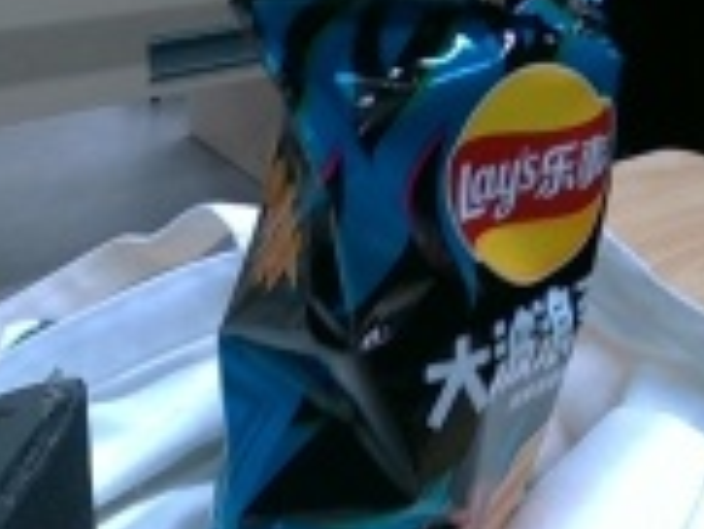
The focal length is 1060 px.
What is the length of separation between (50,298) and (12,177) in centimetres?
164.6

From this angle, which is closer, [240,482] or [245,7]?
[245,7]

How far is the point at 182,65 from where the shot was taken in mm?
1643

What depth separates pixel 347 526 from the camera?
274 mm

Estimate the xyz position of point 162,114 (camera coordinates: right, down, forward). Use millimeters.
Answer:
(-429, -334, 2417)

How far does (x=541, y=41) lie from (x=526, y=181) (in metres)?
0.04

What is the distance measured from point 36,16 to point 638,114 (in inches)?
35.39

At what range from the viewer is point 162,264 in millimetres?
485

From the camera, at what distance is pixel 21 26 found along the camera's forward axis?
1466 mm

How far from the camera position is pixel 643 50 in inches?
63.89

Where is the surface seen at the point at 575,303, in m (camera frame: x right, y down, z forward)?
(0.063, 0.012, 0.303)

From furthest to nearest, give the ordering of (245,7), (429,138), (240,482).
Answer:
(240,482) > (429,138) > (245,7)

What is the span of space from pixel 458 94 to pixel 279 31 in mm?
55

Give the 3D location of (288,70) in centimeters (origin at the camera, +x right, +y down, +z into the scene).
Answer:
(-1.4, -4.1, 23.1)

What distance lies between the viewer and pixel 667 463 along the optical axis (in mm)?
346

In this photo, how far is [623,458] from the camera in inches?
13.77

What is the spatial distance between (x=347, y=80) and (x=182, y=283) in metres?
0.18

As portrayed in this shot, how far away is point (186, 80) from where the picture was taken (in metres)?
1.66

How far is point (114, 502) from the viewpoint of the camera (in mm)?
367

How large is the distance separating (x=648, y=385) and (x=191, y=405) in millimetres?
174

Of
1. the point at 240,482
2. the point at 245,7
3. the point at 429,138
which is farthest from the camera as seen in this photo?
the point at 240,482

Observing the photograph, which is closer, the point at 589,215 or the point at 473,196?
the point at 473,196

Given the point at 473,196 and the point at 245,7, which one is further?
the point at 473,196
